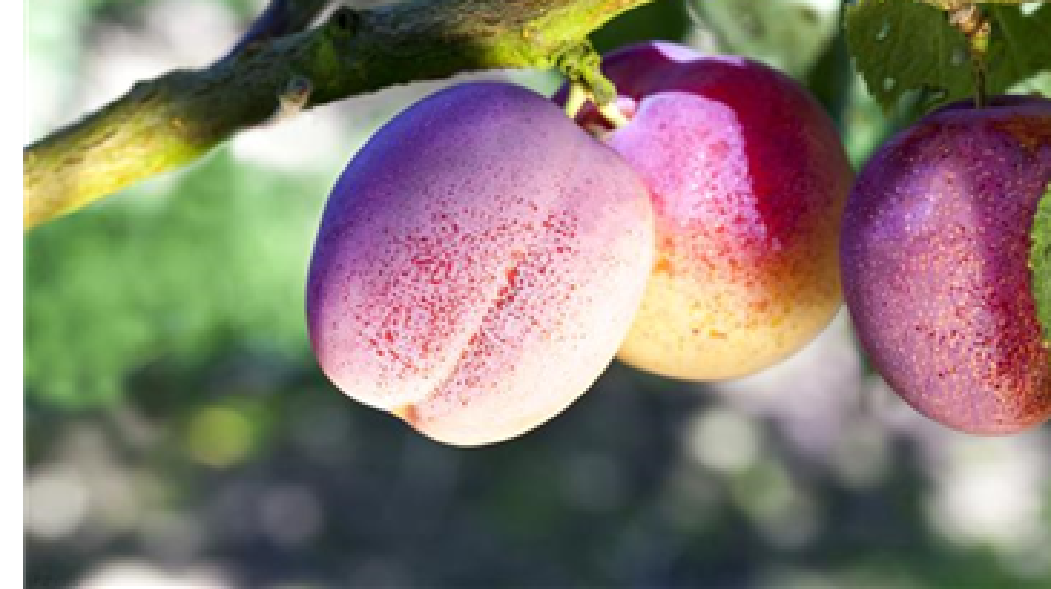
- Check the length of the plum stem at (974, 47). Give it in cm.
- 1.4 cm
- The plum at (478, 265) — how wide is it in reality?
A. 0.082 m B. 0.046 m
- B
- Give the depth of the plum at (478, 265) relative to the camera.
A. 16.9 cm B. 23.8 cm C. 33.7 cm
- C
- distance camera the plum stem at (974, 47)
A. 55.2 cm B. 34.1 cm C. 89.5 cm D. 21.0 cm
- B
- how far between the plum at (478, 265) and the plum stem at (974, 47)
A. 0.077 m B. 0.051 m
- A
